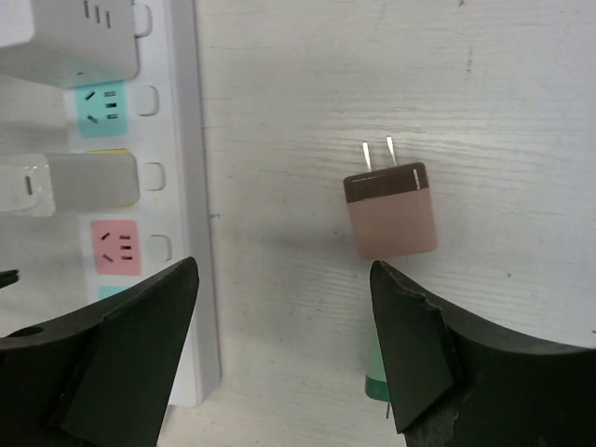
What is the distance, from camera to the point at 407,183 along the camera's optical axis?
0.580 ft

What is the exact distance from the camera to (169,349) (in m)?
0.121

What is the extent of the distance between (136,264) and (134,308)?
0.135 metres

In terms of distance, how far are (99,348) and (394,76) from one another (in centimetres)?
18.6

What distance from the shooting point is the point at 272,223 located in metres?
0.225

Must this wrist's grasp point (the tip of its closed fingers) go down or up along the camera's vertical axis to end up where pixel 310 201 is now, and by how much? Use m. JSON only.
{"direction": "up", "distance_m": 0.033}

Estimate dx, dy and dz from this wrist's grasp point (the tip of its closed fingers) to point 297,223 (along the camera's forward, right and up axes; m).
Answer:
(0.072, 0.006, 0.019)

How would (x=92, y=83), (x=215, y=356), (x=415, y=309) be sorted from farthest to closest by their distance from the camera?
(x=215, y=356)
(x=92, y=83)
(x=415, y=309)

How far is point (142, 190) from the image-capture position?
211mm

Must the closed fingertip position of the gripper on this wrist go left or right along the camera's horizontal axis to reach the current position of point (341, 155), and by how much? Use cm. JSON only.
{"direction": "right", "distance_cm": 3.1}

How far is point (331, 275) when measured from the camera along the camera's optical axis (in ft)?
0.724

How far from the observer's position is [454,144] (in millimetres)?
193

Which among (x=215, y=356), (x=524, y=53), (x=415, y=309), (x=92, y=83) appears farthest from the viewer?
(x=215, y=356)

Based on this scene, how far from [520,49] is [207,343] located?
239 mm

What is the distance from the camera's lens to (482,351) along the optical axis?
0.206 ft

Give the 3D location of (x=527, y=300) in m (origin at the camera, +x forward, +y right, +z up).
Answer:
(0.195, 0.124, -0.039)

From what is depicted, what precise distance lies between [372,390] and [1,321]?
303mm

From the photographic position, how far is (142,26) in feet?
0.632

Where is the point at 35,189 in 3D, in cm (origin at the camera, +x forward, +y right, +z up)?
(16.0, -11.6, 1.7)

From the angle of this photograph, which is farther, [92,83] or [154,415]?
[92,83]

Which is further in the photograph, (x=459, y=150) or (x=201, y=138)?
(x=201, y=138)

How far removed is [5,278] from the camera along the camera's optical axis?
0.546ft

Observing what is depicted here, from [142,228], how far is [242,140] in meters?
0.080

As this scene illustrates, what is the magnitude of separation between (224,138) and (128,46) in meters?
0.069

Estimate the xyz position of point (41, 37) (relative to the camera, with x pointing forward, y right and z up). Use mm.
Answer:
(147, -104, 78)

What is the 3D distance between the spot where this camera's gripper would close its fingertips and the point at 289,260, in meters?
0.077
